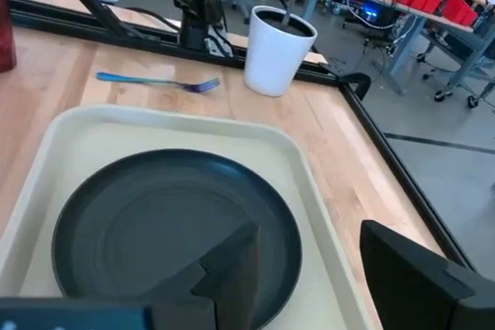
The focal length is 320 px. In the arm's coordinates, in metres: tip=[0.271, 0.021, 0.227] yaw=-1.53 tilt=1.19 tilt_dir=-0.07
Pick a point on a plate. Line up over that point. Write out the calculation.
Plate: at (175, 236)
Where the gripper would land: below the picture
Offset right in the picture ≈ -0.065 m
Offset up in the picture ≈ 0.148 m
Picture right, in the arm's axes = (cos(yaw), sin(yaw)) = (cos(-1.53), sin(-1.53)) = (0.041, -0.999)
Picture up, in the arm's axes = (-sin(yaw), cos(yaw)) = (0.999, 0.041)
Move = offset right * picture right + offset up * picture up = -0.065 * (0.041, -0.999) + 0.148 * (0.999, 0.041) = (0.145, 0.071) m
New position = tip + move = (0.271, 0.021) + (0.145, 0.071) = (0.416, 0.092) m
Distance to move = sqrt(0.145^2 + 0.071^2) = 0.161 m
Lined up to begin with (within 0.02 m)? 0.161 >= 0.02, so no
